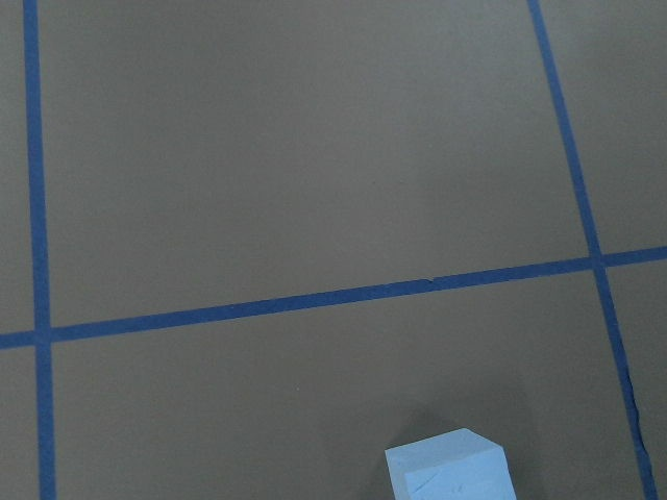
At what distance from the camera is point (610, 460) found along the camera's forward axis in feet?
1.152

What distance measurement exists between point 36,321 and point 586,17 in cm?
49.5

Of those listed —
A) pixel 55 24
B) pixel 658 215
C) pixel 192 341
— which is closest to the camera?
pixel 192 341

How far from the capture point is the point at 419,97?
1.251 feet

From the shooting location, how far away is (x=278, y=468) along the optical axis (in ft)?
1.064

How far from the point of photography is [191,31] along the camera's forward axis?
36.8cm

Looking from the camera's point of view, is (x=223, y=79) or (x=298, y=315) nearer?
(x=298, y=315)

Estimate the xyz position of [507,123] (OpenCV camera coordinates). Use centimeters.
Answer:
(13.9, -10.3, 38.7)

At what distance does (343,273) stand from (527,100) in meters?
0.209

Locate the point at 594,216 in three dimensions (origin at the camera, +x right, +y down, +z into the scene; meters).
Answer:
(0.207, -0.029, 0.383)

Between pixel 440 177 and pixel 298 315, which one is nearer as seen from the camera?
pixel 298 315

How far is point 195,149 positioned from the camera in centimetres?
35.3

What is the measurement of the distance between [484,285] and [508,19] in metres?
0.227

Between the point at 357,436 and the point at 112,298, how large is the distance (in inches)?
7.60

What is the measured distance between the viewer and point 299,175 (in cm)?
35.9

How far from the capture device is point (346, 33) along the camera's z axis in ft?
1.256

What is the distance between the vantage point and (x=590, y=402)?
0.357 meters

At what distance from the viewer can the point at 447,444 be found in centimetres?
31.6

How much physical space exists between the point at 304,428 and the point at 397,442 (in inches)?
2.57

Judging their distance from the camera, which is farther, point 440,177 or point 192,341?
point 440,177

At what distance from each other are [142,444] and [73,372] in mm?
66

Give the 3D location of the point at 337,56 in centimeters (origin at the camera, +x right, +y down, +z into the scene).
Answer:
(0.3, -15.3, 37.9)

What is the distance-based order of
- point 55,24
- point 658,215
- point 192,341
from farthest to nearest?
point 658,215
point 55,24
point 192,341
